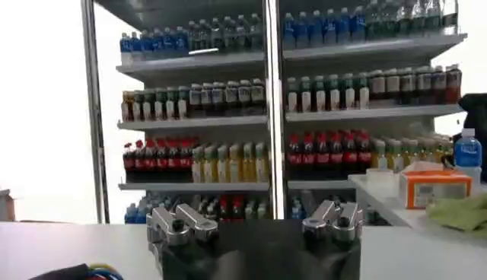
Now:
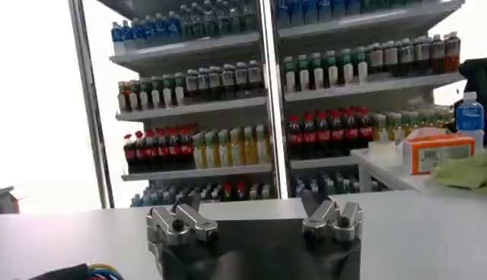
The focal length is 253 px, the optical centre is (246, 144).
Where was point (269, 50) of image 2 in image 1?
[273, 70]
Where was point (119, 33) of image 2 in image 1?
[127, 44]
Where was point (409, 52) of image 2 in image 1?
[411, 81]
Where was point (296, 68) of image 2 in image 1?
[299, 89]
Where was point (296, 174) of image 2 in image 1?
[293, 194]
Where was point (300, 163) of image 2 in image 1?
[298, 184]
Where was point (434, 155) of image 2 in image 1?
[430, 191]
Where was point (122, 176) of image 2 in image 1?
[120, 185]
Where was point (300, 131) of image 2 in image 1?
[299, 151]
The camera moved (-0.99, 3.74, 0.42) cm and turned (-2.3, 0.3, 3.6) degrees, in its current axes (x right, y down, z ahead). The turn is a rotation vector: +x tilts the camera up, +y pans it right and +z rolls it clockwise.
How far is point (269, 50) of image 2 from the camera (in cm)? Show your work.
Match in image 1: (273, 70)
Lens distortion: small
Without the rotation = (273, 70) rotated by (2.3, -0.3, -3.6) degrees = (267, 57)
Parallax in y = 57 - 50 = 7 px, too small to triangulate
Estimated depth ≈ 118.6 cm
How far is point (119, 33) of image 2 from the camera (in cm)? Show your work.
Match in image 1: (127, 44)
Lens distortion: small
Without the rotation = (127, 44) rotated by (2.3, -0.3, -3.6) degrees = (117, 40)
Parallax in y = 40 - 33 = 7 px, too small to triangulate
Estimated depth ≈ 147.4 cm
